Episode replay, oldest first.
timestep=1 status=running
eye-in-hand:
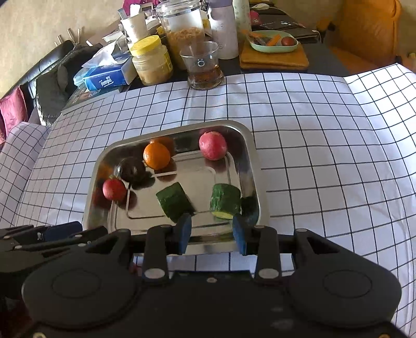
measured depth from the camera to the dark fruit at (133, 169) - 27.4 cm
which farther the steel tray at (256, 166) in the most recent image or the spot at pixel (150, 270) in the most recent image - the steel tray at (256, 166) in the most recent image
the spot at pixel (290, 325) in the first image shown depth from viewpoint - 3.4 cm
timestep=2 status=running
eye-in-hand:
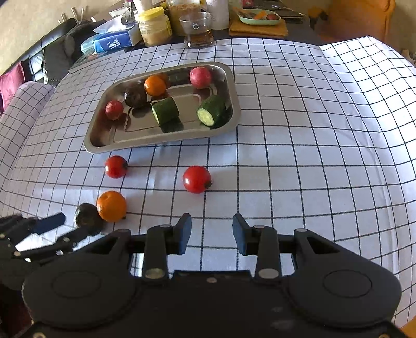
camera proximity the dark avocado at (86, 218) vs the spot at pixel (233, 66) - the dark avocado at (86, 218)
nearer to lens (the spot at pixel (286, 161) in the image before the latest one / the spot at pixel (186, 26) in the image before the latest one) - the spot at pixel (286, 161) in the image before the latest one
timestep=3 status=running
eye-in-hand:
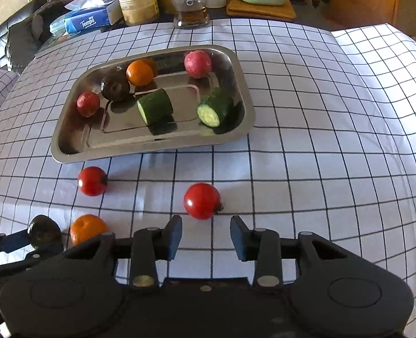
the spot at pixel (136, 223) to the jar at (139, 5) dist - 45.5 cm
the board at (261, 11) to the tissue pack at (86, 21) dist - 44.0 cm
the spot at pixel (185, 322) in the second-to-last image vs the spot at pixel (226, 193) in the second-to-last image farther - the spot at pixel (226, 193) in the second-to-last image
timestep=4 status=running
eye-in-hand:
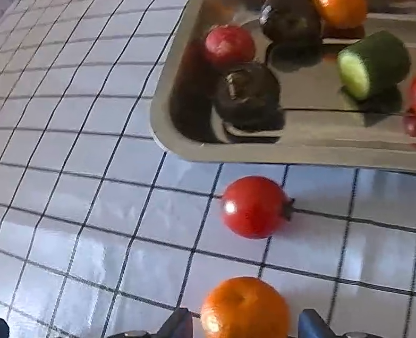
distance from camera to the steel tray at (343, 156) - 19.3 cm
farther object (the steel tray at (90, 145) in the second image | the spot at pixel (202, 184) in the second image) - the steel tray at (90, 145) in the second image
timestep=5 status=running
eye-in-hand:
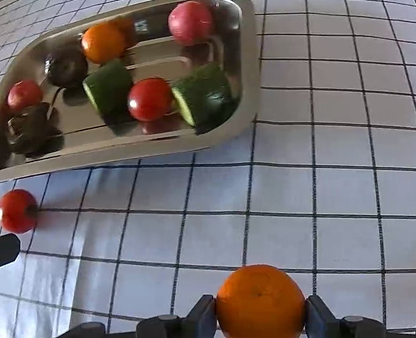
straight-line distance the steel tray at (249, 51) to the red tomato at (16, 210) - 20.5 cm
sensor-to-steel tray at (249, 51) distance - 24.7 cm
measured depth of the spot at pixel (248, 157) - 23.7 cm
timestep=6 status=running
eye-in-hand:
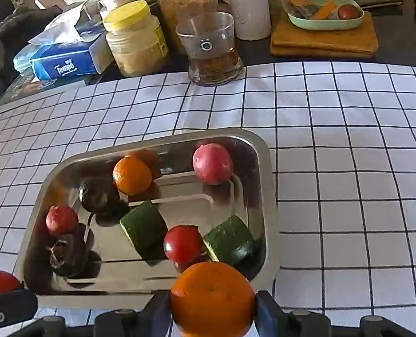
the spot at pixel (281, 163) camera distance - 34.4 cm
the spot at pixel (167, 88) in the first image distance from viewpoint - 40.8 cm
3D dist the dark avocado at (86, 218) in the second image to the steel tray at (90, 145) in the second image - 11.8 cm
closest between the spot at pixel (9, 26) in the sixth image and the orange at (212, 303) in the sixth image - the orange at (212, 303) in the sixth image
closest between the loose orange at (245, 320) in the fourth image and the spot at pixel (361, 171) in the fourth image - the loose orange at (245, 320) in the fourth image
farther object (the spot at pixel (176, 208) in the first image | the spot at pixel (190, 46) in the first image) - the spot at pixel (190, 46) in the first image
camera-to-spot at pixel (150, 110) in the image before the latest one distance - 25.5 cm
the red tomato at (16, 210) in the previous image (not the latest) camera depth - 22.9 cm
